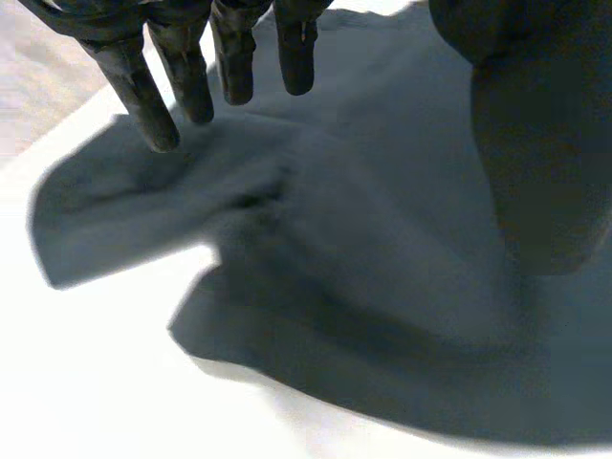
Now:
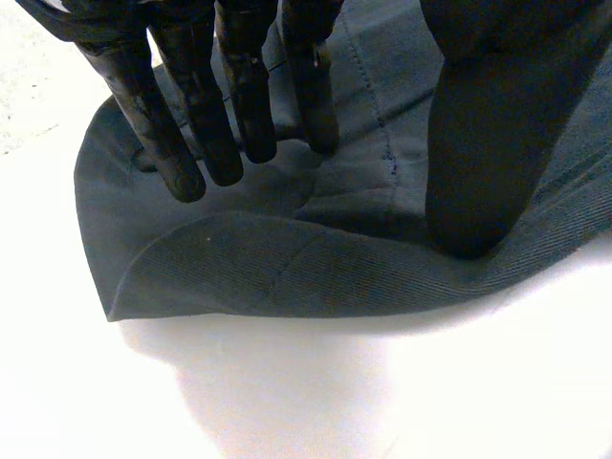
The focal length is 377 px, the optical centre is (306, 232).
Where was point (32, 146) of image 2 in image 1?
out of view
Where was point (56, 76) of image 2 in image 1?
out of view
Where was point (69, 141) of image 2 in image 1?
[14, 197]
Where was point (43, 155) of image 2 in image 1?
out of view
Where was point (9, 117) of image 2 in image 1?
out of view
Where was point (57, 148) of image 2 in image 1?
[7, 204]
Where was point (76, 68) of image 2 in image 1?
[4, 133]
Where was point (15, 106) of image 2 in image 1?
out of view
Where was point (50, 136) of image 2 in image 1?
out of view
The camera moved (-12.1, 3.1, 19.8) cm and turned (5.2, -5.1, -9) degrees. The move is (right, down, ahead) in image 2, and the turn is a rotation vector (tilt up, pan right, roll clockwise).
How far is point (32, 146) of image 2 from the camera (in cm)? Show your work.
Match in image 1: out of view, so can't triangulate
Depth by eye ≈ 40.4 cm
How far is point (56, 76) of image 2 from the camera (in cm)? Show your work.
Match in image 1: out of view, so can't triangulate
Depth by eye ≈ 45.6 cm
